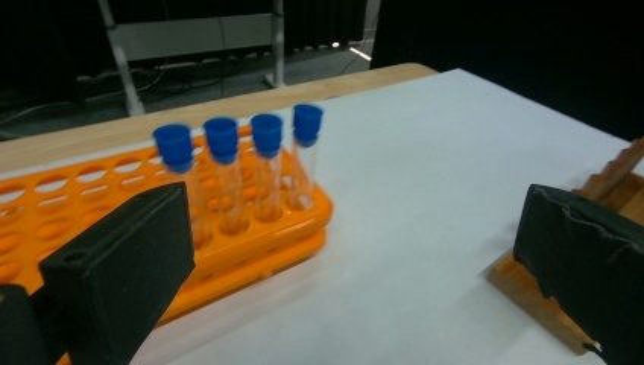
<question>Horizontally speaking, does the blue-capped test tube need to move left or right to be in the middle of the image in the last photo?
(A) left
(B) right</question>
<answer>(B) right</answer>
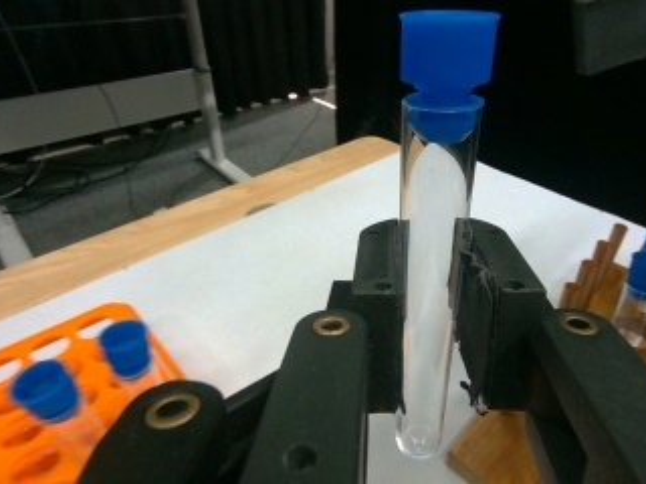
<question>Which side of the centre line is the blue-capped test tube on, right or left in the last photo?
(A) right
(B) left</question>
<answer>(A) right</answer>
